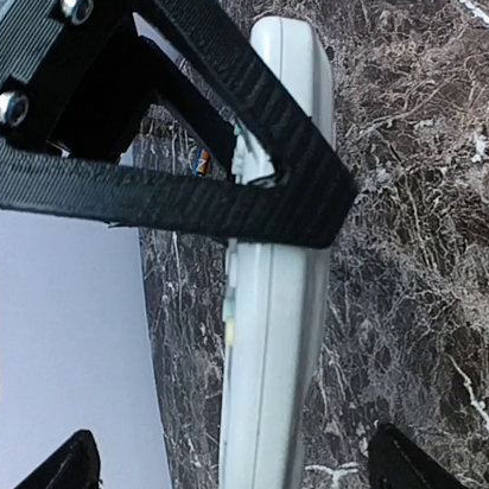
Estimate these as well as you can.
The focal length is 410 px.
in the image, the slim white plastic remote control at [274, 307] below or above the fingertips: above
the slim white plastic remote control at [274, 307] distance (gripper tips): 4.3 cm
